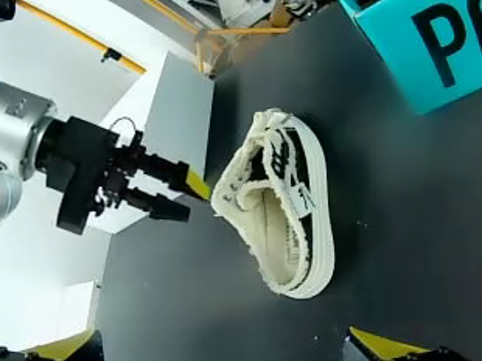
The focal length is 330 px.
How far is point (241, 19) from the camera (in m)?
2.216
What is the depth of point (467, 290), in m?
0.226
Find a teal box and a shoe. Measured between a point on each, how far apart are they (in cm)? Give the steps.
Teal box: at (447, 25), depth ≈ 20.5 cm
Shoe: at (266, 209), depth ≈ 36.2 cm
Gap in the image plane ≈ 22.4 cm
Depth gap = 36.2 - 20.5 = 15.7 cm
Distance = √(gap in the image plane² + depth gap²) = √(22.4² + 15.7²) = 27.4 cm
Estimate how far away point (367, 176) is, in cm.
34.9
